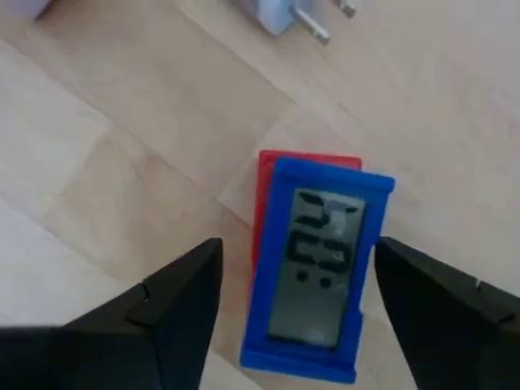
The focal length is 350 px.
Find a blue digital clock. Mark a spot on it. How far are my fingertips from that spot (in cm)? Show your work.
Where the fingertips would meet: pixel (304, 252), depth ≈ 10.9 cm
Blue digital clock: pixel (328, 199), depth ≈ 10.4 cm
Ahead = object depth - fingertip depth = 10.4 - 10.9 = -0.5 cm
Right of the fingertips ≈ 0.7 cm
Down from the fingertips ≈ -1.6 cm
Straight-line distance = √(ahead² + right² + down²) = √((-0.5)² + 0.7² + (-1.6)²) = 1.8 cm
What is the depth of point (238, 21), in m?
0.13
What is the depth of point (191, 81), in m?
0.13
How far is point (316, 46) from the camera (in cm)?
13.1
